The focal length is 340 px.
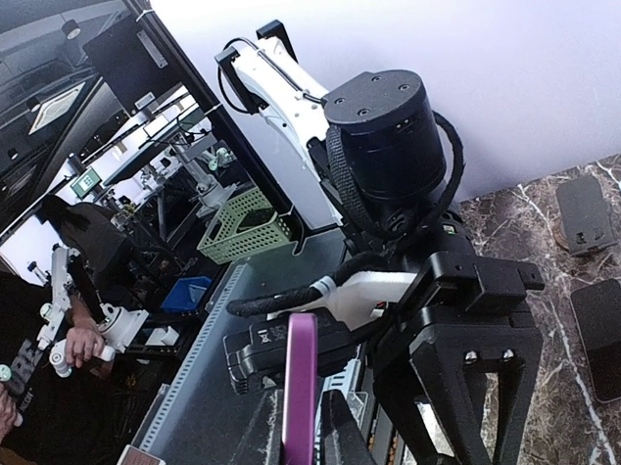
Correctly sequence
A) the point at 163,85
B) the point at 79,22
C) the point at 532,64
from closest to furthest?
the point at 532,64 → the point at 163,85 → the point at 79,22

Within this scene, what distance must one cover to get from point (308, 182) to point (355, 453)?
0.671 m

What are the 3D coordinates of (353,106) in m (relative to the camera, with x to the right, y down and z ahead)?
(0.022, -0.065, 0.165)

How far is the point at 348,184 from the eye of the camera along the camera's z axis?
0.205 metres

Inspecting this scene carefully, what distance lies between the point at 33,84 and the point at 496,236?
185.59 inches

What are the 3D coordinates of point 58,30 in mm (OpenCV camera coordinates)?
(-2732, -2215, 2474)

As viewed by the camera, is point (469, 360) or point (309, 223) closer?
point (469, 360)

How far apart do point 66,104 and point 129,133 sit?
5.257 ft

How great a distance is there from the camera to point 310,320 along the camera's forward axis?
0.093 m

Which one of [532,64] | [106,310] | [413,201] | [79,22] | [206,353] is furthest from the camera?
[79,22]

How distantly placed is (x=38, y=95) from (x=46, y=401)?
170.03 inches

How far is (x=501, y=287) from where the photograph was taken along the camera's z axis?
0.407ft

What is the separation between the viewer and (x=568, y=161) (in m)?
0.500

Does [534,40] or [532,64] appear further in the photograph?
[532,64]

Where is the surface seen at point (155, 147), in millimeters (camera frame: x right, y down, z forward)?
(-406, -224, 798)

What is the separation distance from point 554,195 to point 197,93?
2.251 feet

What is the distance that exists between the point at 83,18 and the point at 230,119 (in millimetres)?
3823

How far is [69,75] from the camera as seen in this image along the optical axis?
346.7cm

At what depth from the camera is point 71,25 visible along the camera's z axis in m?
2.378

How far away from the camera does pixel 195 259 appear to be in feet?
10.487

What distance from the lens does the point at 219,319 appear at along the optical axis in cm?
70.5

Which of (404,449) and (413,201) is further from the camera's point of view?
(404,449)

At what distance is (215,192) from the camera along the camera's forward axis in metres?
1.279
